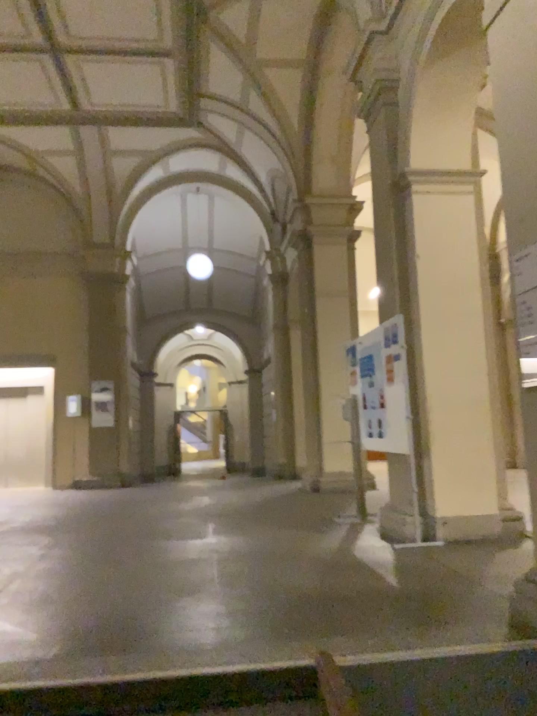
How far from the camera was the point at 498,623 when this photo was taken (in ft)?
9.48

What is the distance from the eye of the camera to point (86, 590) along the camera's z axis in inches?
149

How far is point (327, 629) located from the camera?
2.90 meters

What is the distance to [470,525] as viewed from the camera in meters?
4.88

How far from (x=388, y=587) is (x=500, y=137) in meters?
2.62

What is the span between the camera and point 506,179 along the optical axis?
3.08 meters

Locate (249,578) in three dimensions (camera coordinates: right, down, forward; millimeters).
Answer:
(-121, 1502, 3924)

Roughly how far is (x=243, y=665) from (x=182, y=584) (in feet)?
4.55

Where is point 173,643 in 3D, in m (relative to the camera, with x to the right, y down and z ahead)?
(-0.44, 1.39, 2.83)

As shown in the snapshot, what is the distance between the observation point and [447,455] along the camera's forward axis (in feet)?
16.2

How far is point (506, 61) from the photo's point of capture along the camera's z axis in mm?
2959

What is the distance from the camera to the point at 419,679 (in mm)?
2348

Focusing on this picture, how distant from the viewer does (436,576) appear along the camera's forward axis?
3.80m

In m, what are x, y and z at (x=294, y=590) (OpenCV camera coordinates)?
(0.16, 1.45, 3.62)
